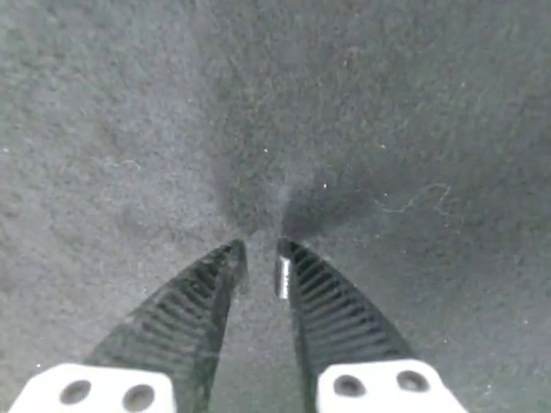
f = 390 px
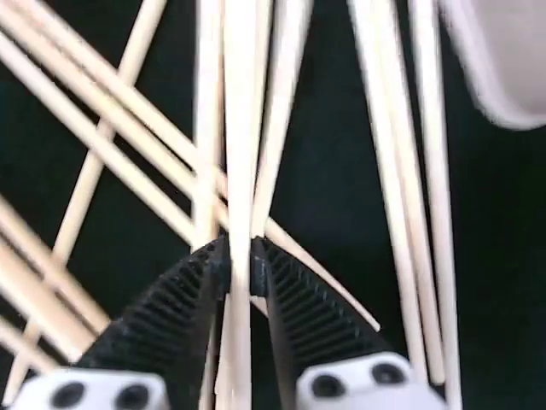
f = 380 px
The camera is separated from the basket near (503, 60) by 12.0 cm.
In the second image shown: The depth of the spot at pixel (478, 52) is 12.0 cm.
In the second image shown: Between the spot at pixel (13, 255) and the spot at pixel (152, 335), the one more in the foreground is the spot at pixel (152, 335).
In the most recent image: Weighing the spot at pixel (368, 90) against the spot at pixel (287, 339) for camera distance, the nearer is the spot at pixel (287, 339).
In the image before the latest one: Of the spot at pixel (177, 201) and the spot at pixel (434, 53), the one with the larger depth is the spot at pixel (177, 201).
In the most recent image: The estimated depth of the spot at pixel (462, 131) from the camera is 12.7 cm.
